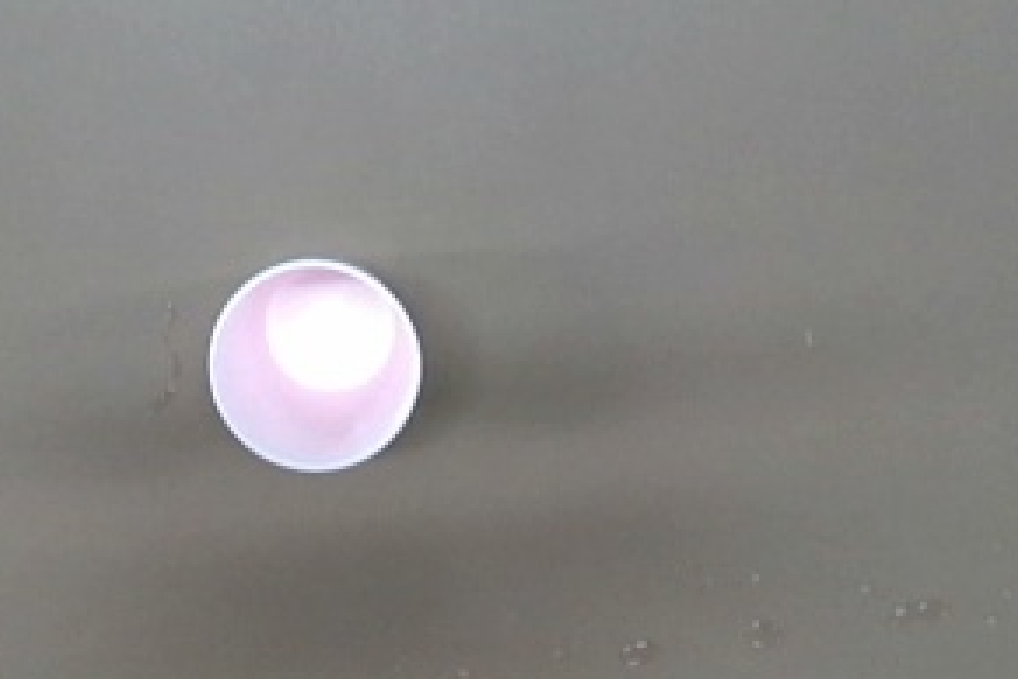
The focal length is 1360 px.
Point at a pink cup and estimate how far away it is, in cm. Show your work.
Location: (316, 351)
Edge pixels: (314, 260), (314, 470)
Size in the image = 470 - 260 = 210 px
True size ≈ 8.7 cm
Distance = focal length · true size / size in the image = 1360 · 8.7 / 210 = 56.3 cm
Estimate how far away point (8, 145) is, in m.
0.552
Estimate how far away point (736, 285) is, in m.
0.556
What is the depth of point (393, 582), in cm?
58.2
